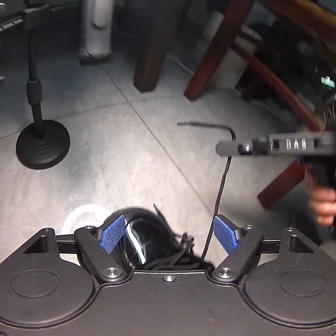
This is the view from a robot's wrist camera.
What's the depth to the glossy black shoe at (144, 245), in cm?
21.7 cm

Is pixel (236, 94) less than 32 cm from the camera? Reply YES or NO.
NO

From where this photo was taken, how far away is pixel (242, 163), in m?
0.490 m

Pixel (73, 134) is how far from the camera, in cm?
35.2 cm

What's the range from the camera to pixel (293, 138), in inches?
5.9 in

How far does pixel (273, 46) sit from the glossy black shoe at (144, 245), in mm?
770 mm

